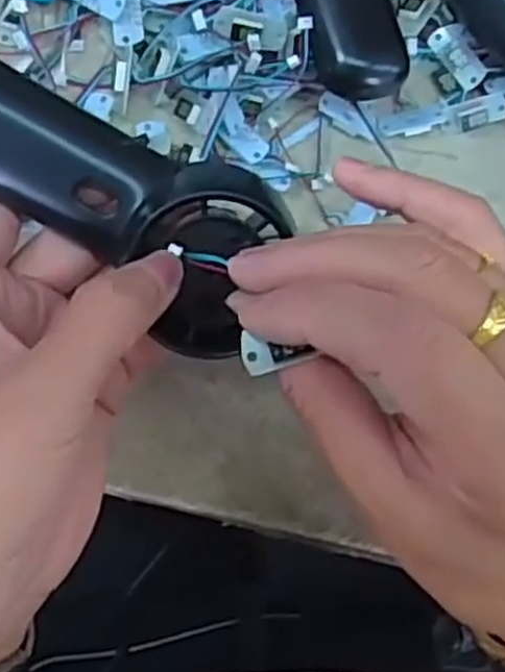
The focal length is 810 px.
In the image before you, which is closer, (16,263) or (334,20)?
(16,263)

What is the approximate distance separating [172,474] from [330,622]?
0.13 metres

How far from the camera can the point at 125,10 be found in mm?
327

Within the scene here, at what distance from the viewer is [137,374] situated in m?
0.34

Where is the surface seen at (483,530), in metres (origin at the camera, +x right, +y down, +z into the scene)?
(0.057, 0.047, 0.209)

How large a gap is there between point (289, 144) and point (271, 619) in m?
0.25

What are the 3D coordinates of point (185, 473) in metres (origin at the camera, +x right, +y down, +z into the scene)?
(-0.029, 0.058, 0.357)

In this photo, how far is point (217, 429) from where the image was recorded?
1.160 feet

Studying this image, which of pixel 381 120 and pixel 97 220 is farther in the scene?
pixel 381 120

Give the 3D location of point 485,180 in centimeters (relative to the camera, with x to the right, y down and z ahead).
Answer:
(10.7, -7.1, 37.2)

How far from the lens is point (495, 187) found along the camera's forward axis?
373 mm

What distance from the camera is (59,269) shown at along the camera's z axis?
27.4 cm

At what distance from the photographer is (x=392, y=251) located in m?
0.21

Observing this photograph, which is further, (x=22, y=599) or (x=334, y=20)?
(x=334, y=20)

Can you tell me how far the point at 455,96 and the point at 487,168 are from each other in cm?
3.7

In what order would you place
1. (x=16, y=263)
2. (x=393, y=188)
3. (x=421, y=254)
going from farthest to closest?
(x=16, y=263), (x=393, y=188), (x=421, y=254)

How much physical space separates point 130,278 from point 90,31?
15.9cm

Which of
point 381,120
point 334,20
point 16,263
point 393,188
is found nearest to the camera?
point 393,188

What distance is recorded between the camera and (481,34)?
1.150 feet

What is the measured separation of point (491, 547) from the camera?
211mm

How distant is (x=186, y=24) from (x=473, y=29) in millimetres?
128

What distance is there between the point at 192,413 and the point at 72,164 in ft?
0.45

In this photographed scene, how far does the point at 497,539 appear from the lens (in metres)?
0.21
